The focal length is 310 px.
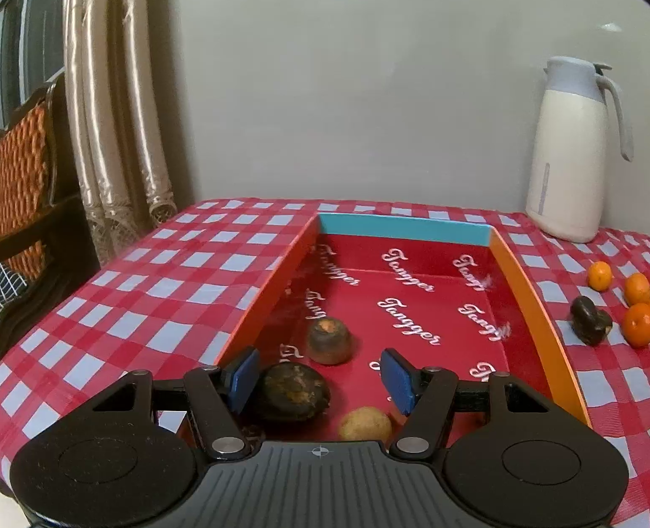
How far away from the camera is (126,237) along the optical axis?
1.741ft

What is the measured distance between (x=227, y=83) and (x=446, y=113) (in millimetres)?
393

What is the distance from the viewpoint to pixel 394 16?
0.38 metres

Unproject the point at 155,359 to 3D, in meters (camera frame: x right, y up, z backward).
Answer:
(-0.129, -0.072, -0.208)

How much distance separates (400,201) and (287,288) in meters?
0.37

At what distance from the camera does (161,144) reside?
0.53 metres

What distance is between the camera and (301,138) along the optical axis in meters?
0.53

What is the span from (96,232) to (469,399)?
2.243ft

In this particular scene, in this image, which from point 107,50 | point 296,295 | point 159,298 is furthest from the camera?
point 107,50

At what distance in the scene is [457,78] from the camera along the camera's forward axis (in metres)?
0.41

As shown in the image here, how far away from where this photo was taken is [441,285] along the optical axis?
278mm

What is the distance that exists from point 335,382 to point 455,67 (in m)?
0.49

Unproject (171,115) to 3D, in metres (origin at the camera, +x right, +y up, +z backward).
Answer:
(-0.321, 0.317, -0.555)

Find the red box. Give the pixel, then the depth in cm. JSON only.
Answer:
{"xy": [527, 291], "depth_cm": 17.6}

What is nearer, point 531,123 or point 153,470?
point 153,470

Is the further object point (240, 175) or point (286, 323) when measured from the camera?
point (240, 175)

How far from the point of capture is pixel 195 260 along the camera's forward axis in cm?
34.9

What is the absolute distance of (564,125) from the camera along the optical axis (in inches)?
11.69
